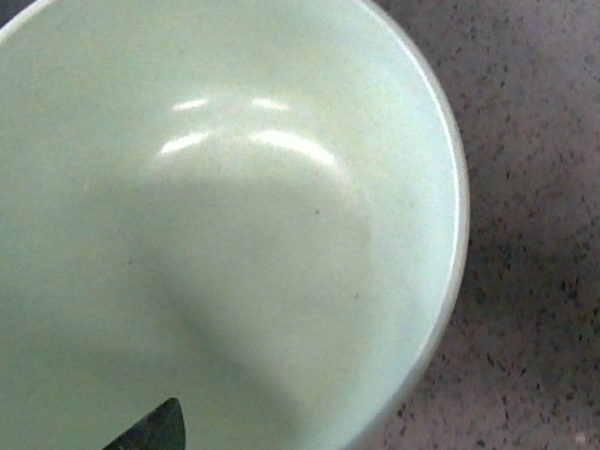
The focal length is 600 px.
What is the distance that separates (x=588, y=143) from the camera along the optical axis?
0.175 meters

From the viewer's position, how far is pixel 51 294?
0.588ft

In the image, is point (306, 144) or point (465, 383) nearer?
point (465, 383)

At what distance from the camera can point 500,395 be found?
0.162 m

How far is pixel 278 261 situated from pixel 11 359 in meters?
0.077

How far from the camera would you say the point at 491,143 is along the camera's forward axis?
183mm

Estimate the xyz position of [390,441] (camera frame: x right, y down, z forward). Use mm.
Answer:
(26, 63, 167)

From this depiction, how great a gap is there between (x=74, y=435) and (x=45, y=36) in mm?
101

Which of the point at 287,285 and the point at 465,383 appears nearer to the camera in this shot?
the point at 465,383

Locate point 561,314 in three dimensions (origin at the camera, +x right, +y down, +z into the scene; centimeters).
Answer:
(7.6, 2.6, 16.4)

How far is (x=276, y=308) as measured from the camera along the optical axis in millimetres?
185

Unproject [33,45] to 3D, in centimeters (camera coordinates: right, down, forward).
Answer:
(-6.7, -4.5, 16.4)

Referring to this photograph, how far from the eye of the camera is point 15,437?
141mm

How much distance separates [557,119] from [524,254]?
0.044 meters

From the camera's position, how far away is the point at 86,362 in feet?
0.569

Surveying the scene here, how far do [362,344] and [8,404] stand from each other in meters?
0.091

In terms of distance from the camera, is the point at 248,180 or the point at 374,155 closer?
the point at 374,155

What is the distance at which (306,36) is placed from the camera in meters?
0.159

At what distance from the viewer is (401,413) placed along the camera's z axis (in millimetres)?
168

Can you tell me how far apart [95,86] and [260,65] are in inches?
1.83

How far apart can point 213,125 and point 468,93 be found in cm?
8.1
